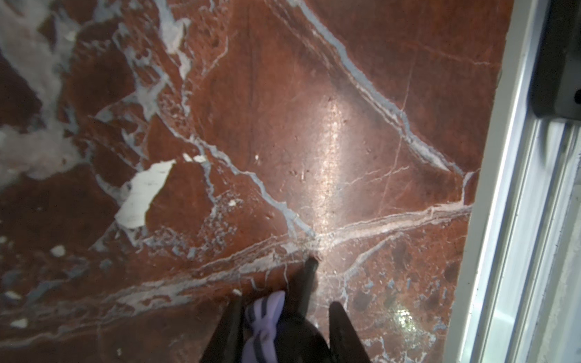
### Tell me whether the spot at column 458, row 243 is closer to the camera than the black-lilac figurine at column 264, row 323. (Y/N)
N

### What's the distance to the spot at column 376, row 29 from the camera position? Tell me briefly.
Around 3.6in.

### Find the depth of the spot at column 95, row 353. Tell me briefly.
Close to 3.5in.

